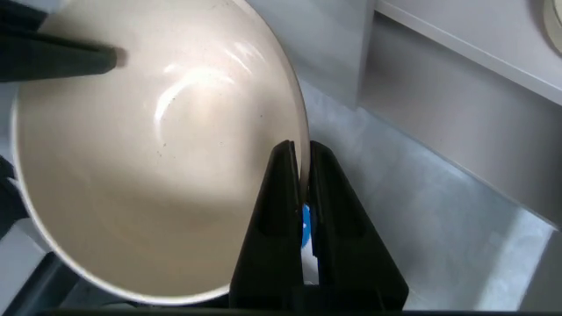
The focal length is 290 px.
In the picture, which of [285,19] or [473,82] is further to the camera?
[473,82]

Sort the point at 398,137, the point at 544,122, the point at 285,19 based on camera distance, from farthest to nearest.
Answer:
the point at 398,137
the point at 544,122
the point at 285,19

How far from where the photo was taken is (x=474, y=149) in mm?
452

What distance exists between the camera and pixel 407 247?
59.4 cm

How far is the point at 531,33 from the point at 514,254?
1.625 ft

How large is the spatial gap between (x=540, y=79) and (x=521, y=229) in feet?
1.50

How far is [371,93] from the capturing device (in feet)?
1.65

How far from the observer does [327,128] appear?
2.117 ft

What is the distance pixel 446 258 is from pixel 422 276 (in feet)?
0.20

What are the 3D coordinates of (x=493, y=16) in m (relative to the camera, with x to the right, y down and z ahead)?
(0.169, -0.111, 0.225)

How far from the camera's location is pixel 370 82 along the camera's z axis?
1.676 feet

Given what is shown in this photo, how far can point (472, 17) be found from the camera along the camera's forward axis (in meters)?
0.23

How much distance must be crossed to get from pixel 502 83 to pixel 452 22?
0.30 metres

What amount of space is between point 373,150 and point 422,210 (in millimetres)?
156

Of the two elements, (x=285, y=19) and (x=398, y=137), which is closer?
(x=285, y=19)

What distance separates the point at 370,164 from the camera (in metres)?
0.62

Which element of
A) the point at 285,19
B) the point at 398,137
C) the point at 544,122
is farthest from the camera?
the point at 398,137

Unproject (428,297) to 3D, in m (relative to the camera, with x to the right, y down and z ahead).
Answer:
(0.305, 0.287, 0.584)

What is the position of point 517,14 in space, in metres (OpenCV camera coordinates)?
(0.184, -0.111, 0.222)

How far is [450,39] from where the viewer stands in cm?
23.6

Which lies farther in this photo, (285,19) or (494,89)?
(494,89)

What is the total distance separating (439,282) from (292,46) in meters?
0.54

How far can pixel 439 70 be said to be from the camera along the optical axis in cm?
47.7
